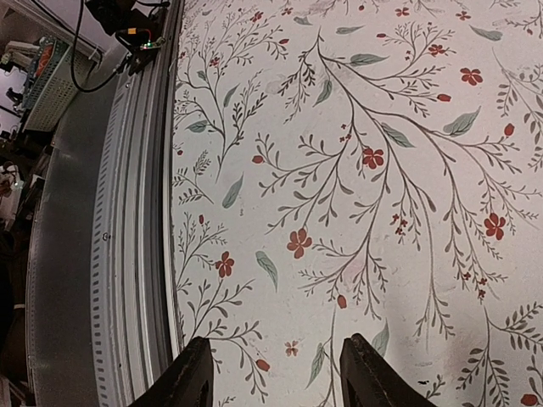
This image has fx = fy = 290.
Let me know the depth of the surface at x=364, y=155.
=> Around 0.182 m.
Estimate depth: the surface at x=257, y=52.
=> Around 0.275 m.
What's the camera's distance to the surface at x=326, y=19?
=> Around 0.240 m.
